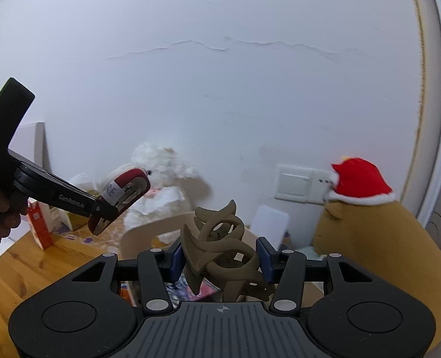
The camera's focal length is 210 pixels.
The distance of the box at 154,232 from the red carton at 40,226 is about 0.322 m.
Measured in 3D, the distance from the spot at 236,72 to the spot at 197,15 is 0.172 m.
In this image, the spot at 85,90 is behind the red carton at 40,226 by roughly 0.122 m.
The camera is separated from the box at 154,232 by 0.362 m.
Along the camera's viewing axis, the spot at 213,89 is 0.464 m out.
